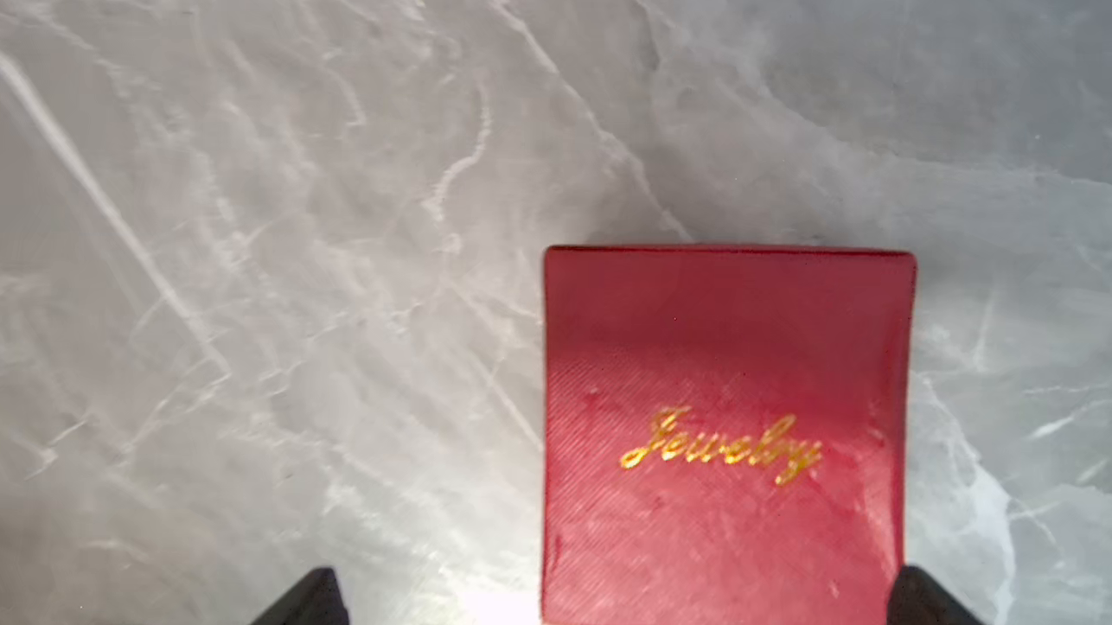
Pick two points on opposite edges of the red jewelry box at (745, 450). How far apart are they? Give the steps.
Actual size ≈ 8.2 cm
Opposite edges: (546, 447), (903, 454)
Size in the image = √((903 - 546)² + (454 - 447)²) = 357 px
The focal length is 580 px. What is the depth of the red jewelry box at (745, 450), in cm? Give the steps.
Distance = focal length · actual size / size in the image = 580 · 8.2 / 357 = 13.3 cm
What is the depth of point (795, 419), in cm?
13.3
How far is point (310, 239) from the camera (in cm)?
18.0
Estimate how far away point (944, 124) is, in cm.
16.1
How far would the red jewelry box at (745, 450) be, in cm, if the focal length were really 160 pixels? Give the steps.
Distance = focal length · actual size / size in the image = 160 · 8.2 / 357 = 3.7 cm
